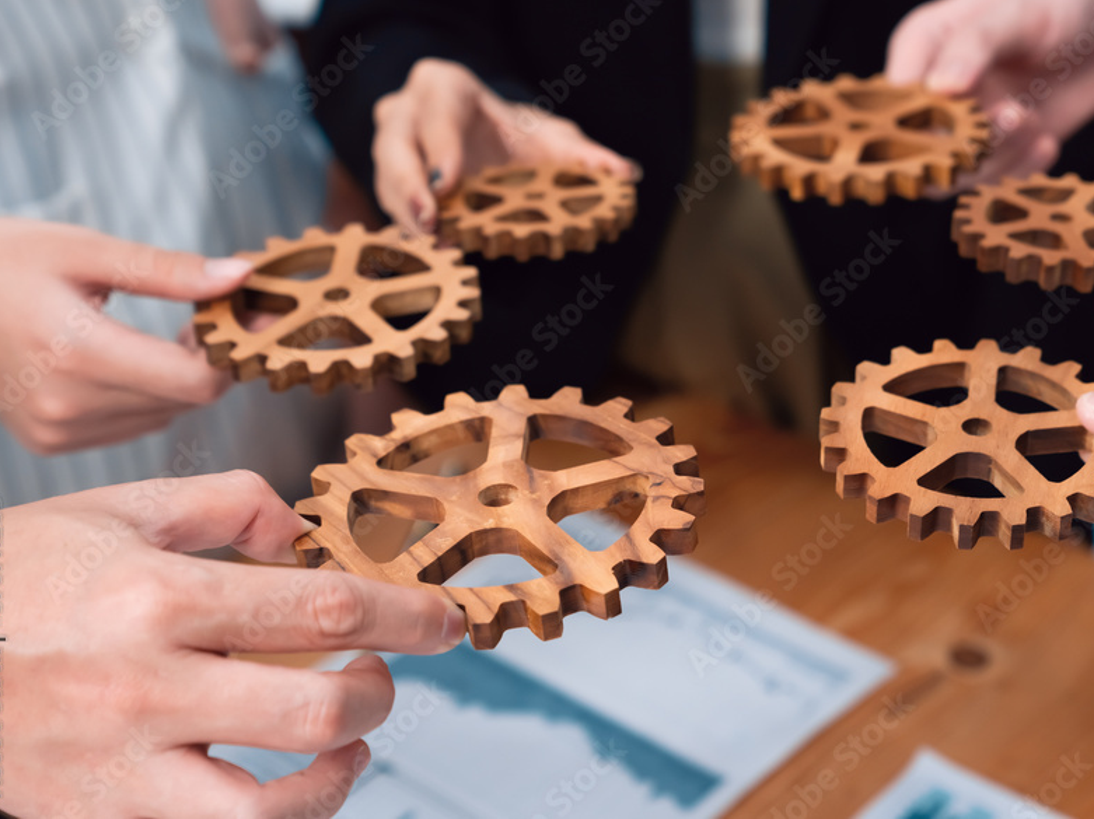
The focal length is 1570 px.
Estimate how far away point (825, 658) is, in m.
0.48
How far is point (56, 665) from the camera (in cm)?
32.0
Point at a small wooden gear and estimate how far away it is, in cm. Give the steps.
Location: (511, 506)
Edges: (296, 508), (702, 503)
Apparent size = √((702 - 296)² + (508 - 503)²) = 406 px
Physical size ≈ 9.8 cm
Distance from the camera = focal length × physical size / apparent size = 1570 × 9.8 / 406 = 37.9 cm
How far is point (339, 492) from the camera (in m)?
0.38
